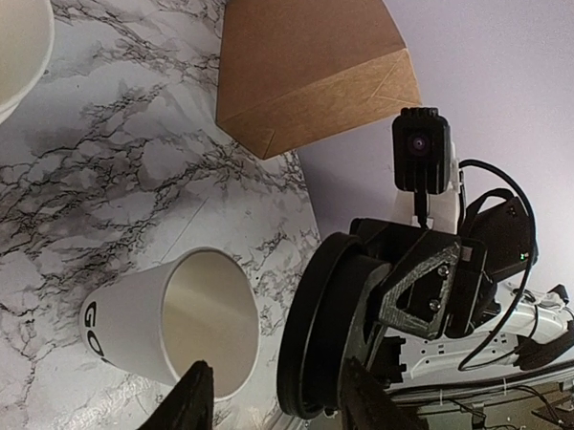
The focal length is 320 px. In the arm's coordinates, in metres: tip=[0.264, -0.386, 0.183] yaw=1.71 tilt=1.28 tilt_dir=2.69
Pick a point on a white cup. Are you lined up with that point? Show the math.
White cup: pixel (192, 293)
Going straight down, the gripper lands at: (50, 347)
Gap right in the image: about 0.070 m
Gap up in the image: about 0.053 m
Image right, in the arm's axes = (cos(yaw), sin(yaw)) = (cos(1.71), sin(1.71)) = (-0.139, 0.990)
Image up, in the arm's axes = (-sin(yaw), cos(yaw)) = (-0.990, -0.139)
Move = gap right * image right + gap up * image up = 0.070 * (-0.139, 0.990) + 0.053 * (-0.990, -0.139) = (-0.062, 0.062) m
New position = tip + move = (0.264, -0.386) + (-0.062, 0.062) = (0.202, -0.324) m
Length of the move = sqrt((-0.062)^2 + 0.062^2) = 0.088 m
Lined up (within 0.02 m)? 0.088 >= 0.02, so no
